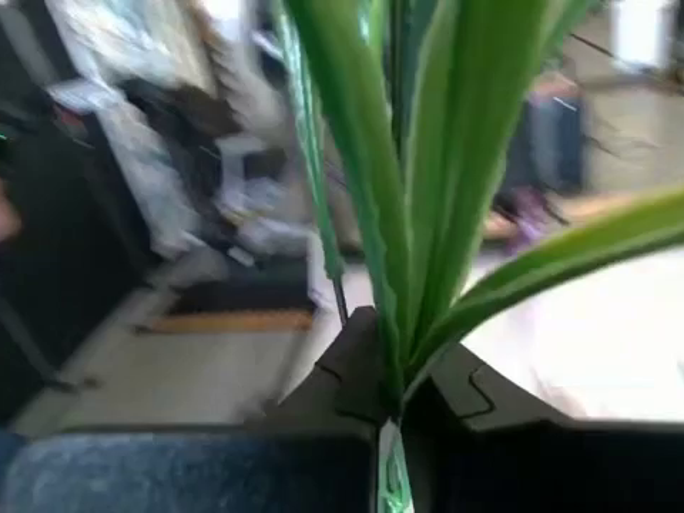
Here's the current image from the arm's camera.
Query: Farther one, the spot at pixel column 549, row 368 or the spot at pixel column 118, row 158?
Result: the spot at pixel column 118, row 158
Query: For this image, is the camera closer to the spot at pixel column 405, row 449 or not, when compared with the spot at pixel column 3, row 356? Return a boolean.
Result: true
Query: For this image, determine the depth of the spot at pixel column 131, row 465.
Result: about 0.03m
